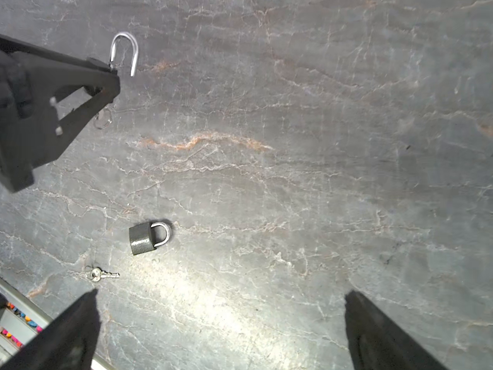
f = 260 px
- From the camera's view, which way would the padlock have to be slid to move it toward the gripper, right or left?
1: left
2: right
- 2
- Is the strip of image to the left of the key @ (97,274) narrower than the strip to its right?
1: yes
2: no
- 1
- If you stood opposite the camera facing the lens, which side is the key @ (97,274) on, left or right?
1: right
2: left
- 1
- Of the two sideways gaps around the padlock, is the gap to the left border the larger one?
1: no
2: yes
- 1
